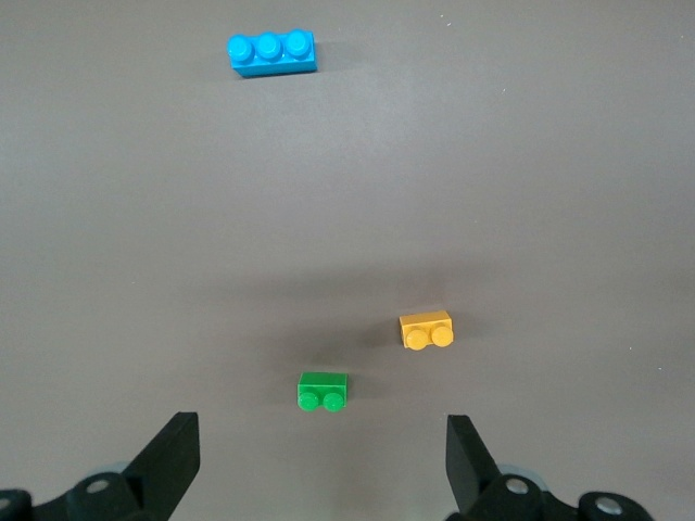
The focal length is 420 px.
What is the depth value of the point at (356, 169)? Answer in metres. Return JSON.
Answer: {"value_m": 0.523}
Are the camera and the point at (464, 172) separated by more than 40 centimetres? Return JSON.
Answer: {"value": true}
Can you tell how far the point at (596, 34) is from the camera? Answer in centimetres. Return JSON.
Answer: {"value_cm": 48.9}
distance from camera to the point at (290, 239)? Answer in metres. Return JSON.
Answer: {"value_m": 0.541}
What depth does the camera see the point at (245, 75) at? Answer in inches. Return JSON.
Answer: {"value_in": 19.5}
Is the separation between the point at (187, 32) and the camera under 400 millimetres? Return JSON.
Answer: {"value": false}
